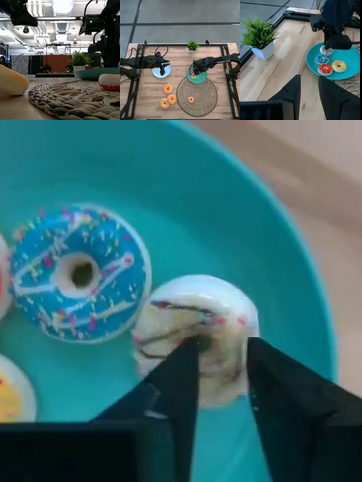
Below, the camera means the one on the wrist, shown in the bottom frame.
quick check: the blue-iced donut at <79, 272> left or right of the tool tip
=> Left
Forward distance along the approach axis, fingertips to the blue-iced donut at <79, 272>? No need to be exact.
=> 0.02 meters
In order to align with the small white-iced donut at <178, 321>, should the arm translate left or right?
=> Left
